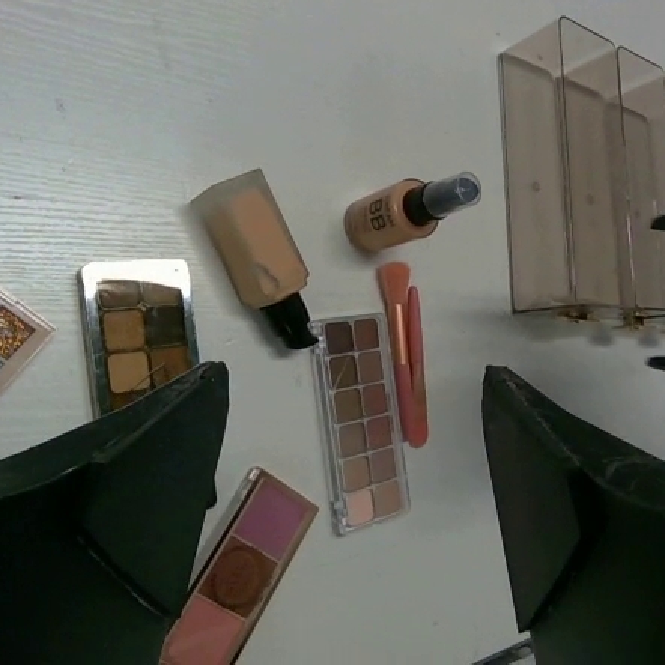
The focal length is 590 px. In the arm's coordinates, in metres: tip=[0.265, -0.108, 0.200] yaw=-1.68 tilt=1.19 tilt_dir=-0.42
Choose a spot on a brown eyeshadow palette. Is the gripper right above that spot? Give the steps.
Brown eyeshadow palette: at (139, 322)
Spot straight below the gripper: (139, 400)
Error right in the picture ~ -0.005 m
Error up in the picture ~ 0.038 m
Picture right, in the arm's axes = (cos(yaw), sin(yaw)) = (cos(-1.68), sin(-1.68)) = (-0.109, -0.994)
Picture up, in the arm's axes = (-sin(yaw), cos(yaw)) = (0.994, -0.109)
Move = error right * picture right + error up * picture up = -0.005 * (-0.109, -0.994) + 0.038 * (0.994, -0.109) = (0.038, 0.001) m
Target = tip + move = (0.265, -0.108) + (0.038, 0.001) = (0.303, -0.107) m
Length of the move = sqrt(0.038**2 + 0.001**2) = 0.038 m
Lined up (within 0.02 m)? 0.038 >= 0.02, so no
